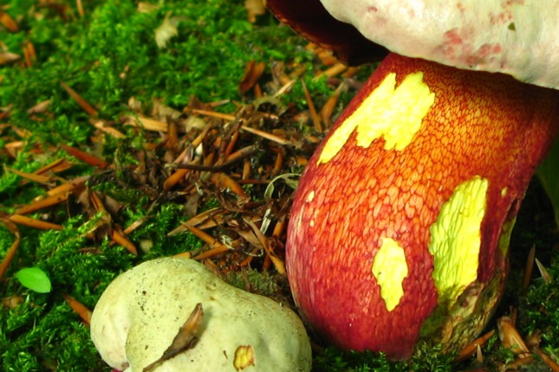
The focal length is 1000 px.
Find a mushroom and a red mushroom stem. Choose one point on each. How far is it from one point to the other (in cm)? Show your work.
Mushroom: pixel (195, 362), depth ~ 24.9 cm
Red mushroom stem: pixel (416, 204), depth ~ 28.0 cm
Difference in the image plane ~ 7.0 cm
Depth difference = 28.0 - 24.9 = 3.1 cm
Straight-line distance = sqrt(difference in the image plane**2 + depth difference**2) = sqrt(7.0**2 + 3.1**2) = 7.7 cm
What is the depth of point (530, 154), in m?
0.290
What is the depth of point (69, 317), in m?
0.319
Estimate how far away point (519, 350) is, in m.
0.317
